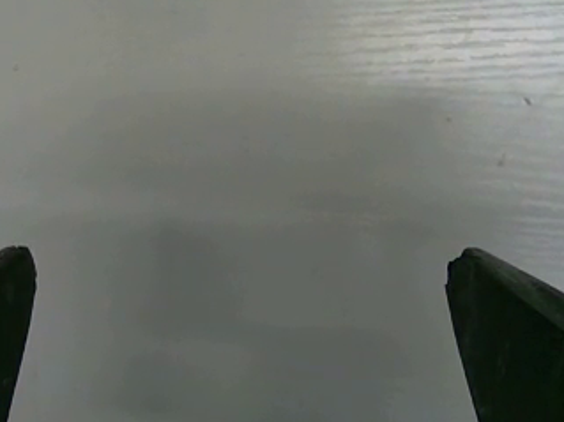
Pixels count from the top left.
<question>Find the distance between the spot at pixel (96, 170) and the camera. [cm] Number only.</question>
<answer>23.7</answer>
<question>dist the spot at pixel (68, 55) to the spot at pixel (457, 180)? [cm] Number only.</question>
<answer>13.5</answer>
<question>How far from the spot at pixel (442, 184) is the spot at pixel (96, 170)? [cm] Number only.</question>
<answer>11.5</answer>
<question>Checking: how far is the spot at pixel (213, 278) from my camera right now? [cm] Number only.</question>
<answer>23.5</answer>
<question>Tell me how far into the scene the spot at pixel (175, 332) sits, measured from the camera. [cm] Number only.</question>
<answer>24.1</answer>
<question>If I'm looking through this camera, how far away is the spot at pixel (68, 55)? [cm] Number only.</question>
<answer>23.2</answer>
